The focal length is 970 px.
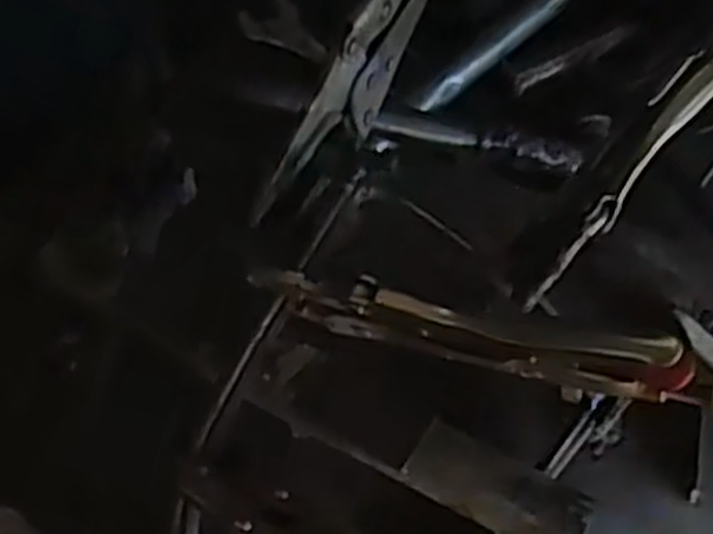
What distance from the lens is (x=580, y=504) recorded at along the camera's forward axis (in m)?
0.415

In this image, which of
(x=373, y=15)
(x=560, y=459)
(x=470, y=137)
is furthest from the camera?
(x=470, y=137)

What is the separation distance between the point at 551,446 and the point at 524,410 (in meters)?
0.022

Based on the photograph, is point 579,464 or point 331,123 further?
point 579,464

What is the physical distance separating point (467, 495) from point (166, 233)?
21.2cm

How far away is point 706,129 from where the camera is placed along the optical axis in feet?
1.844

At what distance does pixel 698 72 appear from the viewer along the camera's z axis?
413mm

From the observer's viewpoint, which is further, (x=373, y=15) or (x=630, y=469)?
(x=630, y=469)

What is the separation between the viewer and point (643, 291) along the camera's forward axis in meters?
0.500

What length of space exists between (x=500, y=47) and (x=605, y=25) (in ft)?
0.250

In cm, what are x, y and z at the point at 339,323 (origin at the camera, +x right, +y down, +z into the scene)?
(-0.6, 2.3, 38.9)

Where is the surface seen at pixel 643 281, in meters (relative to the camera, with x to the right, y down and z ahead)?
(0.151, 0.008, 0.504)

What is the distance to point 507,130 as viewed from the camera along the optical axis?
538 millimetres

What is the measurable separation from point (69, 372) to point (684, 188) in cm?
34.6

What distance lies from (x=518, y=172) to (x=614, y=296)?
91mm

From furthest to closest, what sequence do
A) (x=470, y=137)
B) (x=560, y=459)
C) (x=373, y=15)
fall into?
1. (x=470, y=137)
2. (x=560, y=459)
3. (x=373, y=15)

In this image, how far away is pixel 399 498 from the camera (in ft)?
1.436

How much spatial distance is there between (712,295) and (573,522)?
163 millimetres

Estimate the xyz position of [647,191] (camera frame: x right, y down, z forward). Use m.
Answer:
(0.164, -0.042, 0.538)

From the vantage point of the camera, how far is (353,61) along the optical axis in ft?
1.340

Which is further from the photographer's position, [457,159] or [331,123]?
[457,159]

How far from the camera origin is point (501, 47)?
57.8 centimetres

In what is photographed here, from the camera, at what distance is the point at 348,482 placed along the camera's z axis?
440mm
